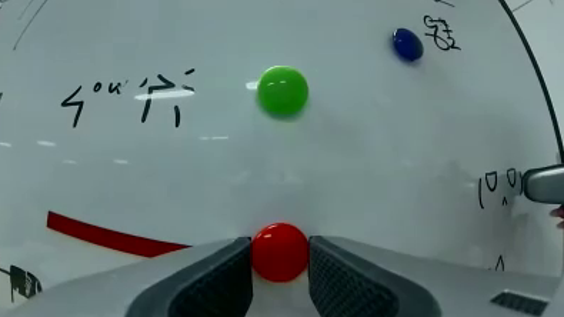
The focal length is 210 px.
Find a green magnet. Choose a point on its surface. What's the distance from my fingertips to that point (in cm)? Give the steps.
Where the fingertips would meet: at (290, 232), depth ≈ 11.0 cm
Green magnet: at (280, 87), depth ≈ 12.0 cm
Ahead = object depth - fingertip depth = 12.0 - 11.0 = 1.0 cm
Right of the fingertips ≈ -0.5 cm
Down from the fingertips ≈ -7.9 cm
Straight-line distance = sqrt(ahead^2 + right^2 + down^2) = sqrt(1.0^2 + (-0.5)^2 + (-7.9)^2) = 8.0 cm
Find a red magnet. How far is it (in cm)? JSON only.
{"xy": [277, 247], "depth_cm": 10.9}
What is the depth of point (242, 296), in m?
0.094
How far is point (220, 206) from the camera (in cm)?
10.7
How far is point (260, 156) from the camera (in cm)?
11.7
